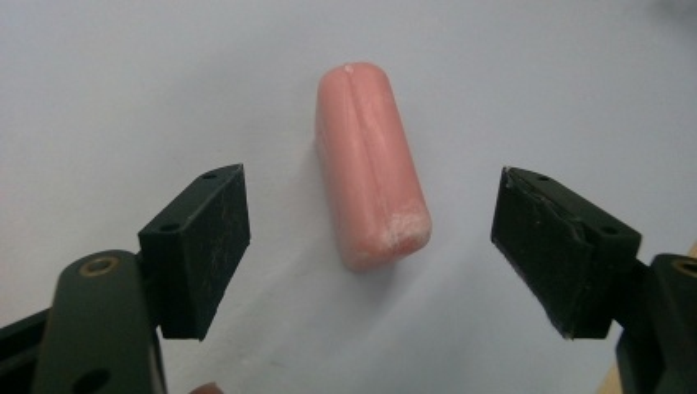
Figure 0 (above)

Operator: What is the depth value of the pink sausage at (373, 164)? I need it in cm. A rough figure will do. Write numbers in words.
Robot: thirteen centimetres
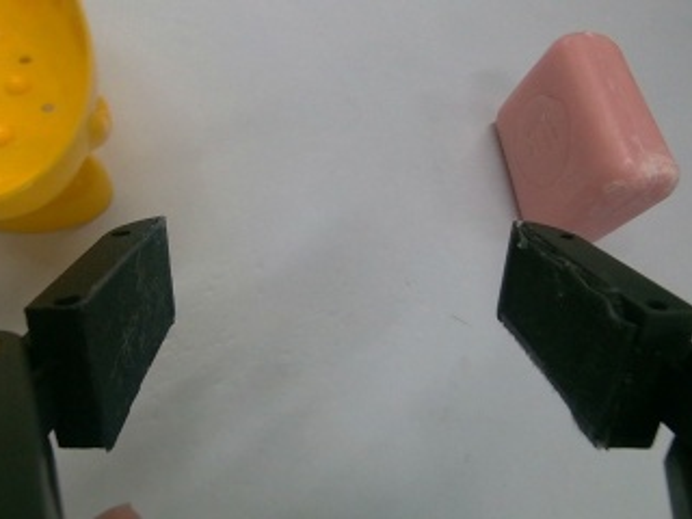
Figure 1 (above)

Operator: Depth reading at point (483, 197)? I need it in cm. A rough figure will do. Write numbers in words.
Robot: twenty-one centimetres
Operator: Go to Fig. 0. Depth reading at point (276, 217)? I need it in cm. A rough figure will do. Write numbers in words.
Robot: seventeen centimetres
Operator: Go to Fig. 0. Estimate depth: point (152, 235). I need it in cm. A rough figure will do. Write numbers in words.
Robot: seven centimetres
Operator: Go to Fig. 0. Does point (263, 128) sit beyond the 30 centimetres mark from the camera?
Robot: nope
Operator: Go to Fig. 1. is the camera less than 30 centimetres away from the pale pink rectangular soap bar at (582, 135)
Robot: yep
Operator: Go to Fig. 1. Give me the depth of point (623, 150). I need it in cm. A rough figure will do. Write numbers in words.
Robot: seventeen centimetres
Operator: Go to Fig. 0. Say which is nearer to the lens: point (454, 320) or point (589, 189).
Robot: point (454, 320)
